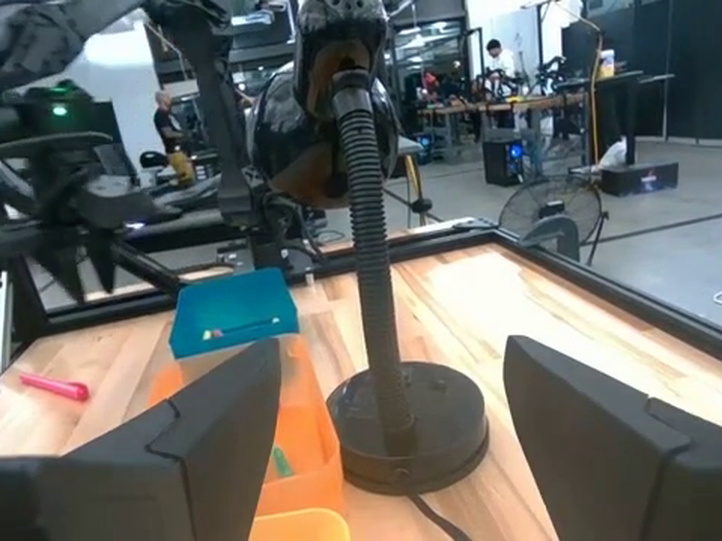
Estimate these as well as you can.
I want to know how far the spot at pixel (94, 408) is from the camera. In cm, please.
49.4

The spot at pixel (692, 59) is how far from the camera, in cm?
430.1

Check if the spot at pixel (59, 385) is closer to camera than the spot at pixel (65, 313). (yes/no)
yes

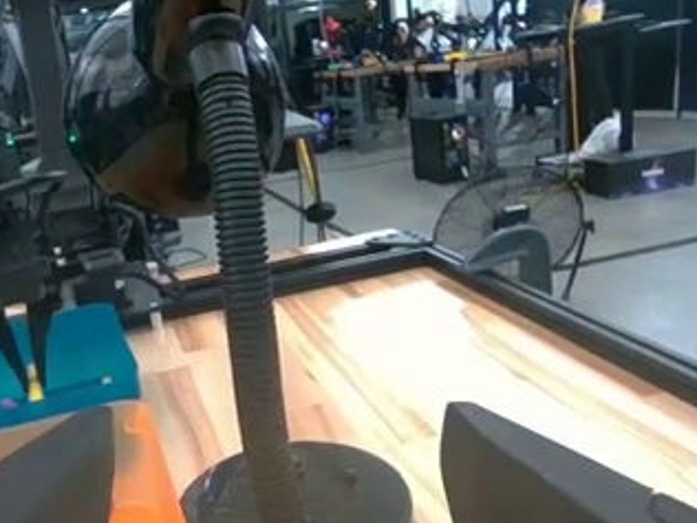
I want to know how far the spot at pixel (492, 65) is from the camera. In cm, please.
479.9

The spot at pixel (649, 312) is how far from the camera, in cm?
280.8

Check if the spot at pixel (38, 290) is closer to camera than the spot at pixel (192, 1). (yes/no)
no

